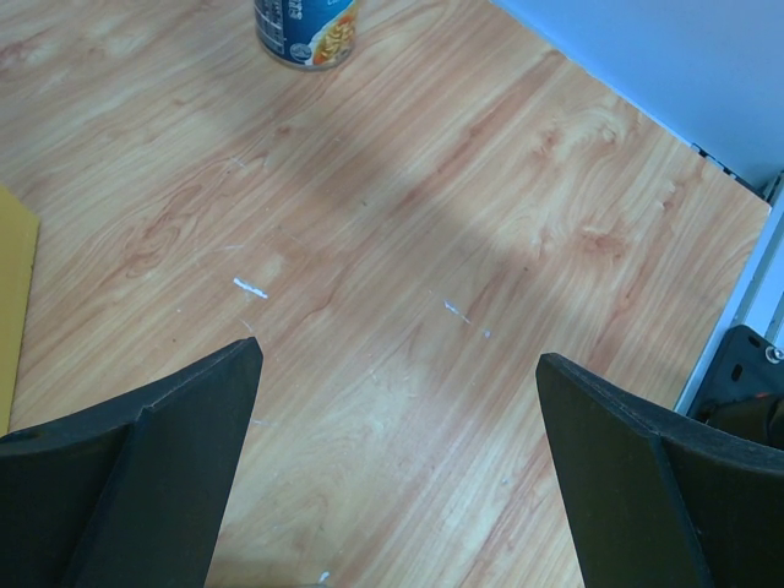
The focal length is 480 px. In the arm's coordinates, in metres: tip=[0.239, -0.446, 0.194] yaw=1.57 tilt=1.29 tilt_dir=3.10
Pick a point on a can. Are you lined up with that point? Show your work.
Can: at (309, 33)
Spot straight below the gripper: (353, 433)
Error right in the image ≈ -0.058 m
Error up in the image ≈ 0.290 m
Image right, in the arm's axes = (cos(yaw), sin(yaw)) = (cos(1.57), sin(1.57)) = (0.001, 1.000)
Image up, in the arm's axes = (-sin(yaw), cos(yaw)) = (-1.000, 0.001)
Move = error right × image right + error up × image up = -0.058 × (0.001, 1.000) + 0.290 × (-1.000, 0.001) = (-0.290, -0.058) m
Target = tip + move = (0.239, -0.446) + (-0.290, -0.058) = (-0.051, -0.504) m
Length of the move = √((-0.290)² + (-0.058)²) = 0.296 m
Lined up (within 0.02 m)? 0.296 ≥ 0.02, so no
